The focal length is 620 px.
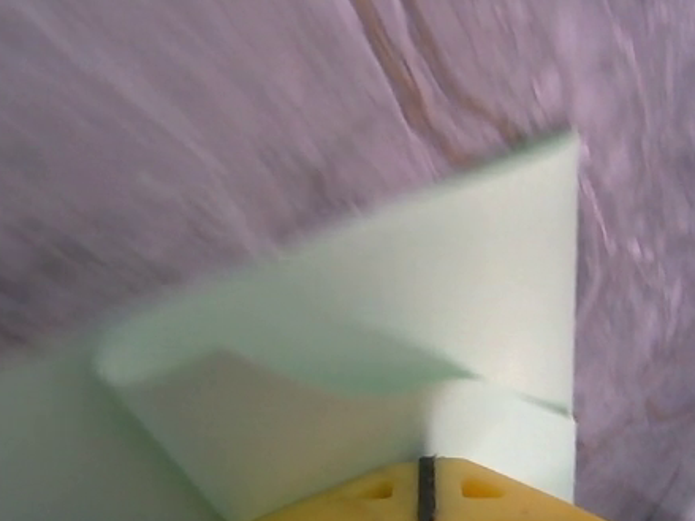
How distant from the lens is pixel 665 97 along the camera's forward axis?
115 mm

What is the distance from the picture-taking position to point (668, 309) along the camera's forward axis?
0.143 m

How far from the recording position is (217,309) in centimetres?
6.5

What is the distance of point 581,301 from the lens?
114 millimetres

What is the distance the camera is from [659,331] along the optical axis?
14.3 centimetres

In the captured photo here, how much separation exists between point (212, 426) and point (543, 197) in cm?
6.1

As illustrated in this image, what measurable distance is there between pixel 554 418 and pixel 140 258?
0.090 meters

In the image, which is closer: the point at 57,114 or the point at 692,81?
the point at 57,114

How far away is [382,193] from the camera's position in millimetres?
75

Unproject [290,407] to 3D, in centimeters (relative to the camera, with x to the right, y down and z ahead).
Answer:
(-0.7, 1.8, 7.5)

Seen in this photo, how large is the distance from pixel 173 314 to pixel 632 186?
92 millimetres

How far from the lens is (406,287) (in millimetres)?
82

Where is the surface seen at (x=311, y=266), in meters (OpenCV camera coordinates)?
(-0.004, 0.001, 0.072)

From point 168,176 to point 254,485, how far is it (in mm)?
38

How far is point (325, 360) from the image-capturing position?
0.077 meters

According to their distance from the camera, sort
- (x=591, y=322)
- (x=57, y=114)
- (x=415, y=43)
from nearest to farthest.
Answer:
(x=57, y=114), (x=415, y=43), (x=591, y=322)

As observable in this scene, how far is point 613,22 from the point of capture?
9.7 centimetres

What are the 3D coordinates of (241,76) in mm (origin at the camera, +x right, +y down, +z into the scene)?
(-10, -17, 60)

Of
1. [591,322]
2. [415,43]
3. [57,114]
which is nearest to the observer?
[57,114]

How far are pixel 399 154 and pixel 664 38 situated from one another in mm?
69

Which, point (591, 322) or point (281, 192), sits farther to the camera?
point (591, 322)
